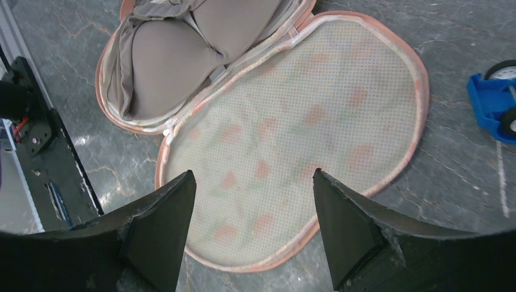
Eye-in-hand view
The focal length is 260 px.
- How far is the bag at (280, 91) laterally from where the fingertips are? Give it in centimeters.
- right: 2.7 cm
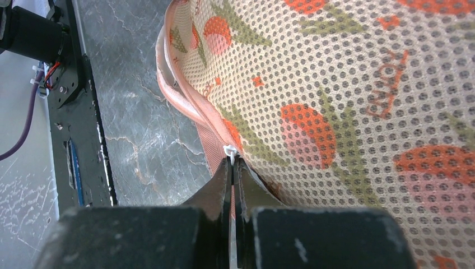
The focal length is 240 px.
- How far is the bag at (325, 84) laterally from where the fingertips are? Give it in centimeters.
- right: 4.0 cm
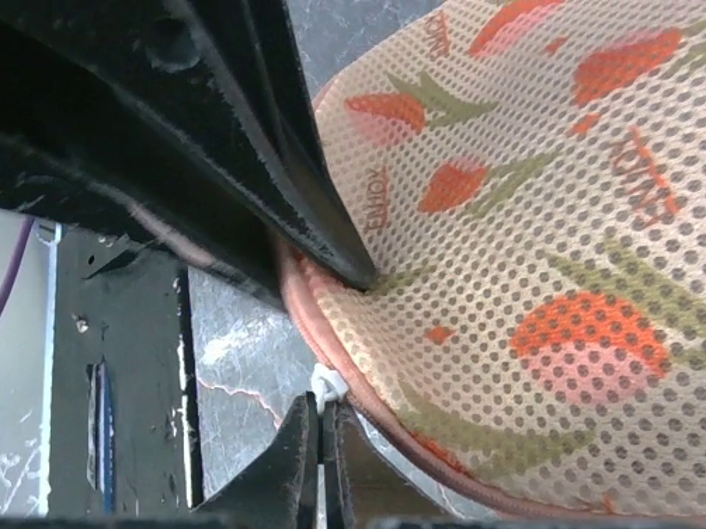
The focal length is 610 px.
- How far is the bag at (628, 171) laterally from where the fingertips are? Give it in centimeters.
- right: 6.0 cm
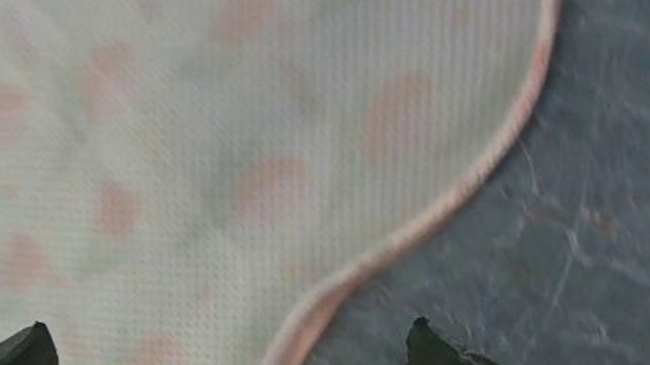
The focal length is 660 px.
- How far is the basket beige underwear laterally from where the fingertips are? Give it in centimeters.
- left: 3.9 cm
